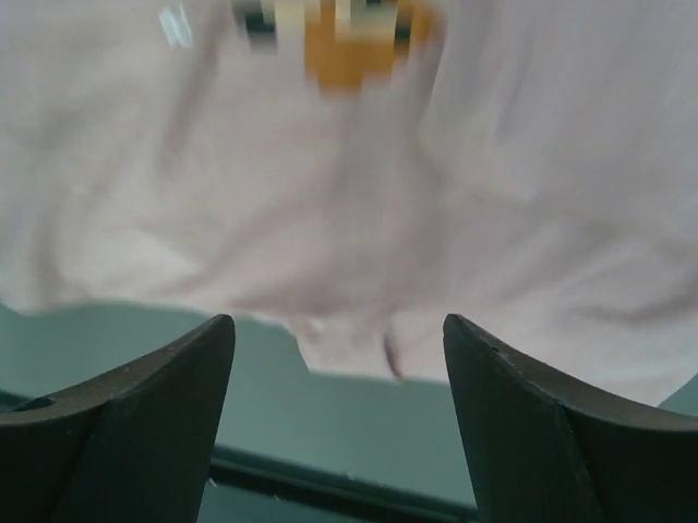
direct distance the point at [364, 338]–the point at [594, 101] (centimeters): 16.3
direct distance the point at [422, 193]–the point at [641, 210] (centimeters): 9.8
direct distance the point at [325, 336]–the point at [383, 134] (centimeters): 12.1
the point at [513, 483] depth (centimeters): 8.9
